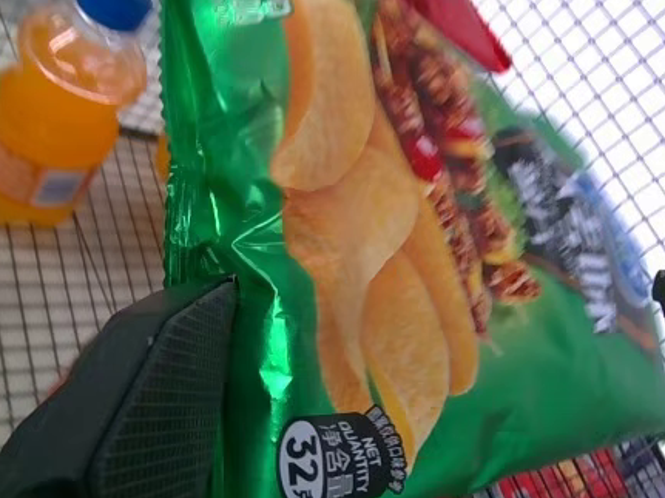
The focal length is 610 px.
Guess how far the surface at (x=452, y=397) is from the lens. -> Approximately 0.118 m
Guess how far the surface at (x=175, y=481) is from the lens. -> Approximately 0.073 m
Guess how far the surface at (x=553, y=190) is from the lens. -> Approximately 0.172 m
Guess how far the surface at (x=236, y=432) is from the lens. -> Approximately 0.090 m
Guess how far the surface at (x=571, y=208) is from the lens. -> Approximately 0.179 m
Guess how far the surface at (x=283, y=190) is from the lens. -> Approximately 0.105 m
